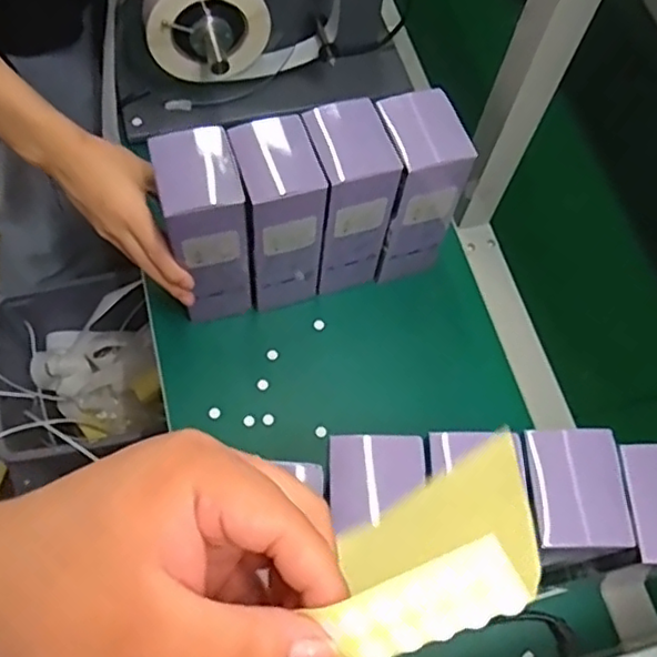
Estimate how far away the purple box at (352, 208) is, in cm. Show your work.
Endpoints: (345, 100), (363, 284)
Actual span ≈ 18.0 cm
Span in pixels = √((363 − 345)² + (284 − 100)²) = 185 px
Focal length ≈ 690 px
Distance from the camera = focal length × actual span / span in pixels = 690 × 18.0 / 185 = 67.1 cm
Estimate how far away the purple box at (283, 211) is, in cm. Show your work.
Endpoints: (268, 117), (299, 301)
Actual span ≈ 17.9 cm
Span in pixels = √((299 − 268)² + (301 − 117)²) = 187 px
Distance from the camera = focal length × actual span / span in pixels = 690 × 17.9 / 187 = 66.0 cm
